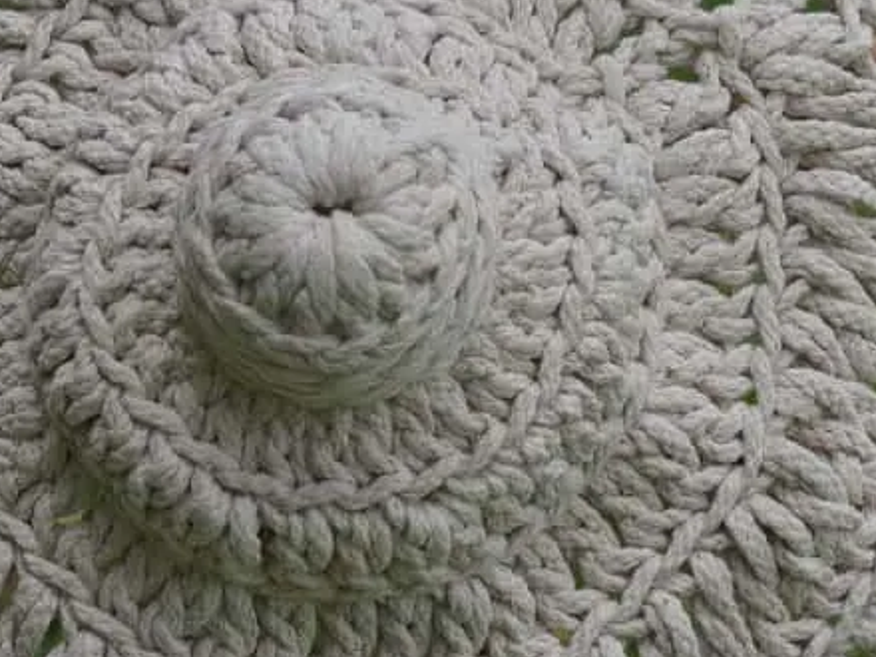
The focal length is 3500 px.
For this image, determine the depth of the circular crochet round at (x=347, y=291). 61.0 centimetres
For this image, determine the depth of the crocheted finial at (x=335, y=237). 61.0 centimetres
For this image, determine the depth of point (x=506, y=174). 65.3 centimetres
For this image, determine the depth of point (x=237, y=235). 61.7 centimetres
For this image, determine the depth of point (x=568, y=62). 67.8 centimetres
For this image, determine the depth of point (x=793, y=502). 66.5 centimetres
